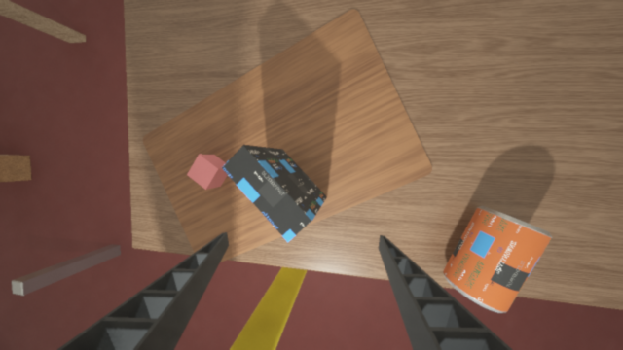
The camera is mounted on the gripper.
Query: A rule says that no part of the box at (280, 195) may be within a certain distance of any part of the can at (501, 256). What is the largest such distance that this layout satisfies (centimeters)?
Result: 19
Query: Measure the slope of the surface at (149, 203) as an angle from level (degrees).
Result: 0
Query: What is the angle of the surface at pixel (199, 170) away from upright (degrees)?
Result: 90
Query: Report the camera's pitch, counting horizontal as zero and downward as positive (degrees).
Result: 79
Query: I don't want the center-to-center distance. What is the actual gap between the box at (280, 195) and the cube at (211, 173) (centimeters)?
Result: 7
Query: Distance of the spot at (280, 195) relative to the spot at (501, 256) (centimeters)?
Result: 26
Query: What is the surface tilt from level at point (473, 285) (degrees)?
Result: 36
